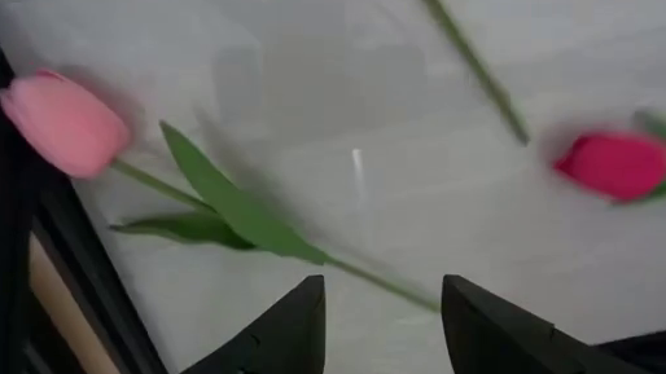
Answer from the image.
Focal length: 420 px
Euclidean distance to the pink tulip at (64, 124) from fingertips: 15.6 cm.
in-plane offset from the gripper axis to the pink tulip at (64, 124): 13.0 cm to the left and 3.3 cm up.
